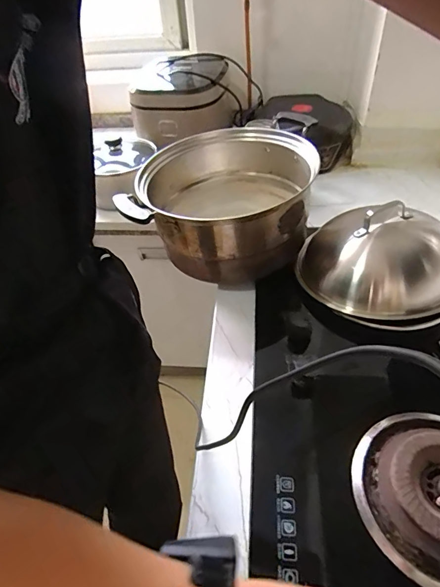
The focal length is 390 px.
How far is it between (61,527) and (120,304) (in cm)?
21.8

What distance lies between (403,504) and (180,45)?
1.413 m

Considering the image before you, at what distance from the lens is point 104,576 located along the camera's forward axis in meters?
0.273

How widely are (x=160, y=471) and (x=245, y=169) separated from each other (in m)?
0.657

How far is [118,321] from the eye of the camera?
43.1 cm

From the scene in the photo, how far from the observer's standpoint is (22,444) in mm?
375

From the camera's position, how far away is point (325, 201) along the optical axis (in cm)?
98.5

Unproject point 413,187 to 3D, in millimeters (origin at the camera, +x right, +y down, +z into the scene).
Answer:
(499, -273, 1014)

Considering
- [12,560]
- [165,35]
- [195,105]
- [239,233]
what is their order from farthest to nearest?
1. [165,35]
2. [195,105]
3. [239,233]
4. [12,560]

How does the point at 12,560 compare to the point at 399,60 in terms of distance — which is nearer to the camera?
the point at 12,560

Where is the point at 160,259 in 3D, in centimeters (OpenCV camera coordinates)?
(-16.6, -9.5, 110.0)

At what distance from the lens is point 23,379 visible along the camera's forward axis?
36.5 cm

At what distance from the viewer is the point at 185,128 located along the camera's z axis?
103.2 centimetres

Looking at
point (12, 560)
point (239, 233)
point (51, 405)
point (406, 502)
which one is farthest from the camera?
point (239, 233)

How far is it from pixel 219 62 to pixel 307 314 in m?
0.827

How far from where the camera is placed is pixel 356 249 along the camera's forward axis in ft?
2.320

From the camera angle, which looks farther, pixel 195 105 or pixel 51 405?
pixel 195 105

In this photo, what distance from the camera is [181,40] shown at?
1.302 m

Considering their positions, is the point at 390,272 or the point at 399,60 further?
the point at 399,60

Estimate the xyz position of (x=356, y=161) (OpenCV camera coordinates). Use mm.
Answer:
(385, -371, 1103)

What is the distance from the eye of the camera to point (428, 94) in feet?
3.586

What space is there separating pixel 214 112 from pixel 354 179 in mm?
435

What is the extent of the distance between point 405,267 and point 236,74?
0.816 meters
